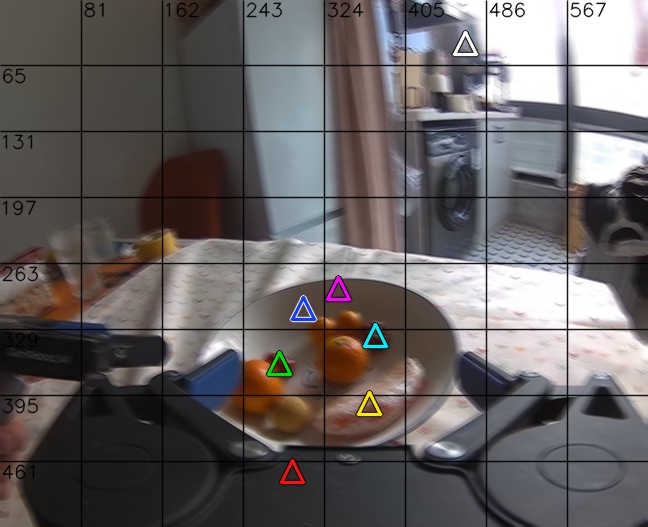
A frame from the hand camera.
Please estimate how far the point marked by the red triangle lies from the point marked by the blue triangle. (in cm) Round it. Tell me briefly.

Approximately 28cm.

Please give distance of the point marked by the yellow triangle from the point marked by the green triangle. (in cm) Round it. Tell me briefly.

Straight line: 9cm.

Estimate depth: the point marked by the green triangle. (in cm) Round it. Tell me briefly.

Approximately 26cm.

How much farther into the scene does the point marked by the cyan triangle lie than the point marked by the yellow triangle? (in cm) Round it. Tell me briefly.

7cm more distance.

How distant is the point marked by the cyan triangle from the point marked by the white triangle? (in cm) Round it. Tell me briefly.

Approximately 291cm.

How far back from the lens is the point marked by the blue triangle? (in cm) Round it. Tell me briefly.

It's roughly 33cm from the lens.

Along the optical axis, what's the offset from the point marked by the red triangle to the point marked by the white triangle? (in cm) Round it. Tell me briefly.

About 213cm.

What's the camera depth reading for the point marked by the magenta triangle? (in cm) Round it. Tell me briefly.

Somewhere near 34cm.

